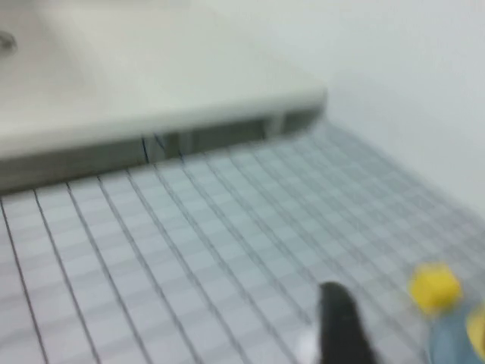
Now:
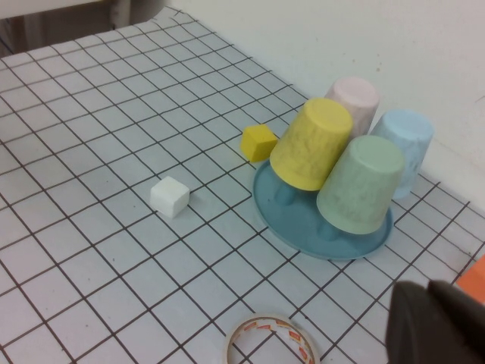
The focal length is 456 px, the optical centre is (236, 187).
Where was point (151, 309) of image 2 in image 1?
out of view
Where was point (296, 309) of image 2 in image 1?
out of view
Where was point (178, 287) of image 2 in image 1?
out of view
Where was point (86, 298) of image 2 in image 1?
out of view
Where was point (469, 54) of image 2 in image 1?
out of view
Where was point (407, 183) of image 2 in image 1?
out of view
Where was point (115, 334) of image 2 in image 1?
out of view
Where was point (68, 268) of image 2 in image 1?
out of view
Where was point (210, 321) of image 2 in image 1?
out of view
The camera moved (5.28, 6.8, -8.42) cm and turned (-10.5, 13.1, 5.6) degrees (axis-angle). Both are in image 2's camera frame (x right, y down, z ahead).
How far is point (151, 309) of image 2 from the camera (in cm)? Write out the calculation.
Same point in image 1: out of view, so can't triangulate
Estimated depth ≈ 44.3 cm
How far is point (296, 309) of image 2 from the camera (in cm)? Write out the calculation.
Same point in image 1: out of view, so can't triangulate
Estimated depth ≈ 47.5 cm
